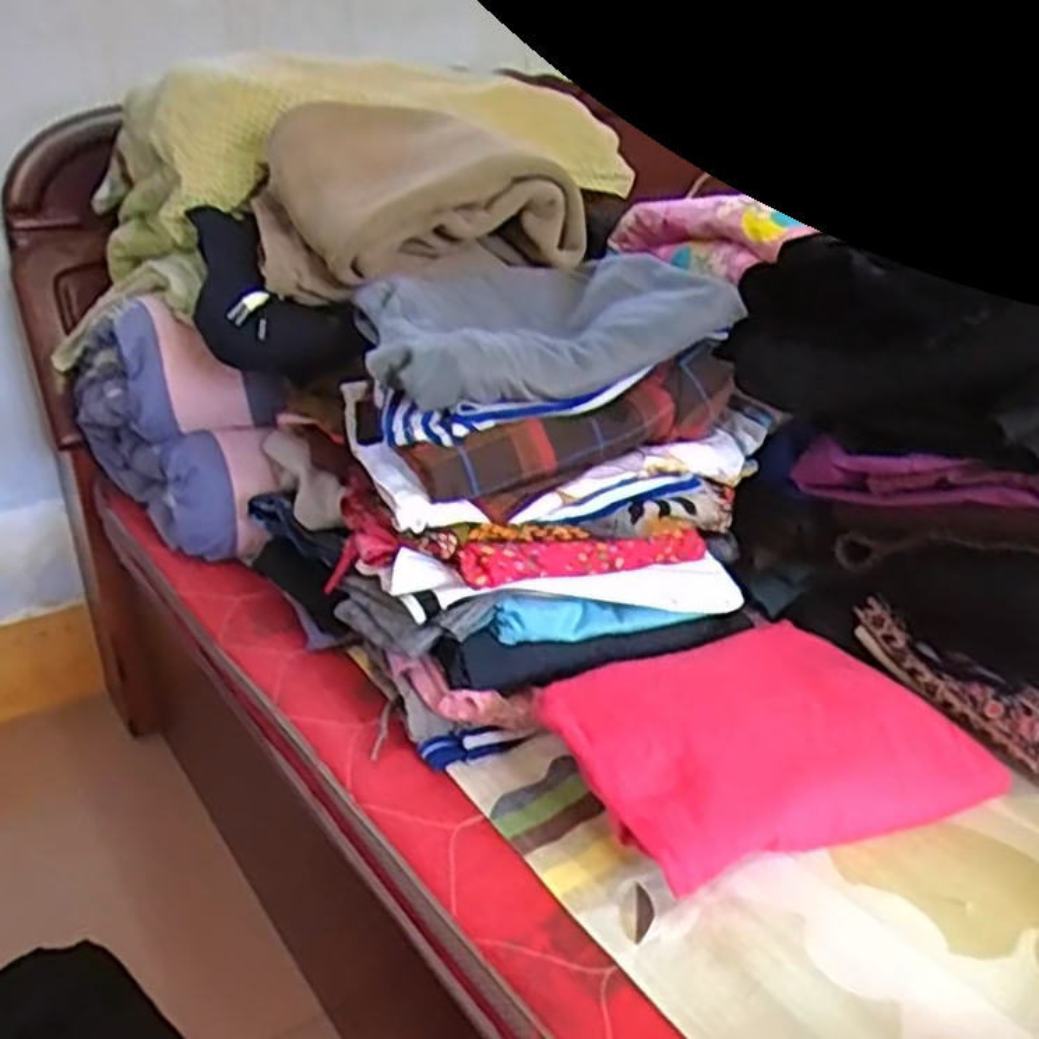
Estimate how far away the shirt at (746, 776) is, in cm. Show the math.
Edges: (539, 699), (1010, 782)
Real size ≈ 31.4 cm
Size in the image = sqrt((1010 - 539)^2 + (782 - 699)^2) = 478 px
Focal length ≈ 960 px
Depth = focal length * real size / size in the image = 960 * 31.4 / 478 = 63.1 cm
